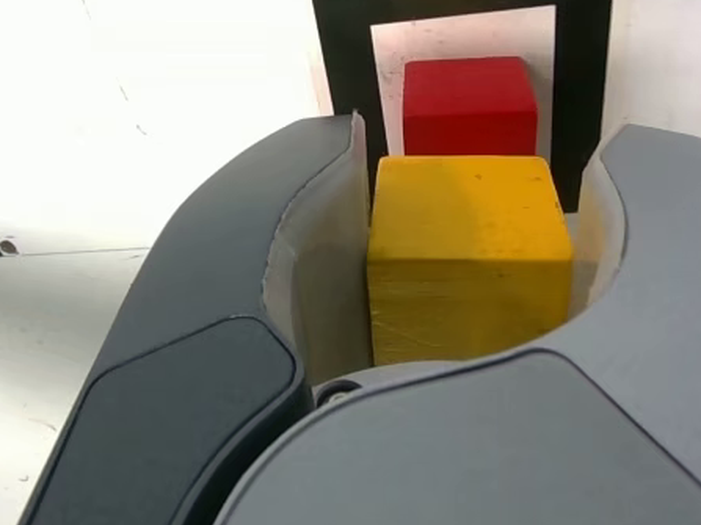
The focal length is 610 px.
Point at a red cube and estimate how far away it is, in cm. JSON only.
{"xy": [466, 107], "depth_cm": 18.6}
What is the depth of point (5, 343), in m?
0.324
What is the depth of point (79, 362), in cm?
33.0
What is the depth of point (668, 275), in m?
0.069
